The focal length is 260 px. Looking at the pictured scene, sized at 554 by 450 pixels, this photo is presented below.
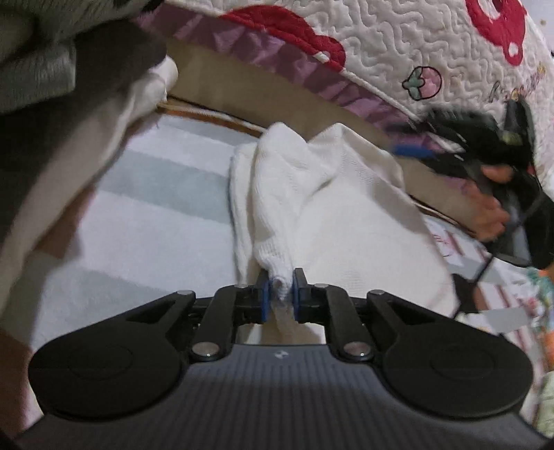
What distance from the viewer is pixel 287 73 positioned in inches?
12.39

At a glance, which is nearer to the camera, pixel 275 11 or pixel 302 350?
pixel 302 350

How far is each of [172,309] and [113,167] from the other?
179 millimetres

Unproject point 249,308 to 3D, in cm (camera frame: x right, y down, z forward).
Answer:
(-1.3, 3.8, 9.8)

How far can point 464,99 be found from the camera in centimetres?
34.8

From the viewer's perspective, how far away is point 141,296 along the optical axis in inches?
5.45

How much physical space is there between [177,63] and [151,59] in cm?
12.3

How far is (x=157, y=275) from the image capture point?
15.4 cm

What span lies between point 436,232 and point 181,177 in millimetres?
459

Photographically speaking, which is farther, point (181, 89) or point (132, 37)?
point (181, 89)

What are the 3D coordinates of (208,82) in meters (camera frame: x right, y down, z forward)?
(-0.104, -0.190, 0.327)

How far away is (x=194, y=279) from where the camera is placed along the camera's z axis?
0.547ft

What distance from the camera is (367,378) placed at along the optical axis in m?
0.049

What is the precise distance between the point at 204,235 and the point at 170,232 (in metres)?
0.027

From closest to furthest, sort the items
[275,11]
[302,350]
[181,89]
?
[302,350]
[275,11]
[181,89]

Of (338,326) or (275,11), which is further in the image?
(275,11)

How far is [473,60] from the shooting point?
294 mm

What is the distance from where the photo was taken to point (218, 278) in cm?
17.6

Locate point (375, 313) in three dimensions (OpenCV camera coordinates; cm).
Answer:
(3.3, 3.5, 8.2)

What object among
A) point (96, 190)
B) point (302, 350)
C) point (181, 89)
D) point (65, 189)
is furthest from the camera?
point (181, 89)

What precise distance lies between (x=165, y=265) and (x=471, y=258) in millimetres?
592

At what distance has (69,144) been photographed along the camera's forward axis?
0.124 metres

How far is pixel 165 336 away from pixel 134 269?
0.109m
